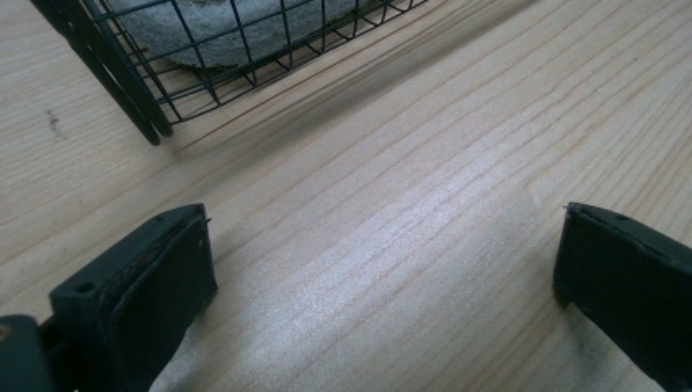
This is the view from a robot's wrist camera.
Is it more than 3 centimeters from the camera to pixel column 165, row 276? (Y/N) Y
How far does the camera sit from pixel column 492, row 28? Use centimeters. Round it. About 14 centimeters.
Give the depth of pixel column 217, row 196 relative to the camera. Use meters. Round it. Maybe 0.11 meters.
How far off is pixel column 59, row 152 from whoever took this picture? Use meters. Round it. The camera is 0.12 meters from pixel column 59, row 152.
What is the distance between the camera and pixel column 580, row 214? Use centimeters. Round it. Pixel column 580, row 214 sits about 8 centimeters away.
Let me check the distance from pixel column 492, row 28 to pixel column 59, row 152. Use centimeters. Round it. About 17 centimeters.
